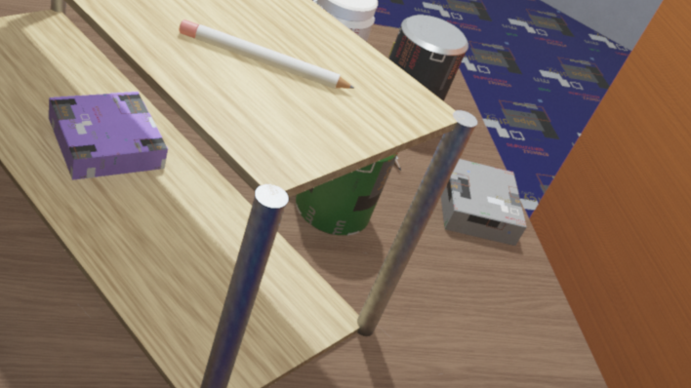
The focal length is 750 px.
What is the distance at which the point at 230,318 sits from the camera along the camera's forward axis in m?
0.417

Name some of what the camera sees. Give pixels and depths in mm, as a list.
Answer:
- box (106, 135): 644 mm
- pen (263, 55): 449 mm

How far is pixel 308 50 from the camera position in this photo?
1.585 ft

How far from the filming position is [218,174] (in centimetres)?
68.5

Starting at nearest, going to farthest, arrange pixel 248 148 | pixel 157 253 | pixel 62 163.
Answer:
pixel 248 148, pixel 157 253, pixel 62 163

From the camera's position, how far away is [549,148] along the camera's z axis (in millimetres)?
2427

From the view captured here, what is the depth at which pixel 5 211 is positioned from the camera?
590 mm

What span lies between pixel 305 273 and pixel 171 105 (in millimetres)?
253

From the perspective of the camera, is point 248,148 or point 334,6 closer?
point 248,148

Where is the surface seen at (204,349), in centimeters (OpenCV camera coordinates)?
(-10.2, 11.2, 54.0)

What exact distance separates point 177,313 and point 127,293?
40 mm

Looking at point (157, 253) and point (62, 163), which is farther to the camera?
point (62, 163)

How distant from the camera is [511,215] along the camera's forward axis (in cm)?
73.1

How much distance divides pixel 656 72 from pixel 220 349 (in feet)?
2.776

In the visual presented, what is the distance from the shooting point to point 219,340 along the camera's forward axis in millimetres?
432

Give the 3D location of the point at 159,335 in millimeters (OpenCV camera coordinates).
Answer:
(-134, 102, 538)

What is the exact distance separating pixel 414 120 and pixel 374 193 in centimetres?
20.0

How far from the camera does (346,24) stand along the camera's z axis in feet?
2.362
